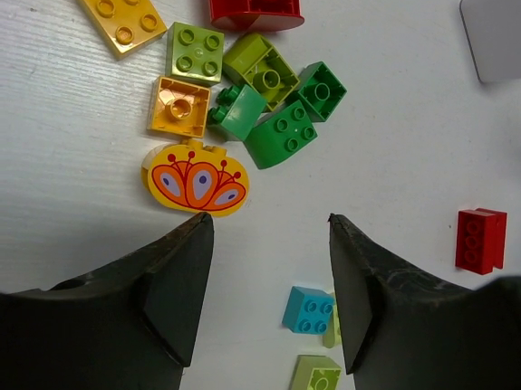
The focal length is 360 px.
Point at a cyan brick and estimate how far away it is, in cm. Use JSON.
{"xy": [308, 309], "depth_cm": 27.8}
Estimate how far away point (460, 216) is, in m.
0.39
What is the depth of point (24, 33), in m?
0.19
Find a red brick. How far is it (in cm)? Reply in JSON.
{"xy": [479, 240], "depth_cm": 37.2}
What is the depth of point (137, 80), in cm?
22.2
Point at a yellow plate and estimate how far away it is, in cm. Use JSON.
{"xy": [109, 2], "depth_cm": 19.2}
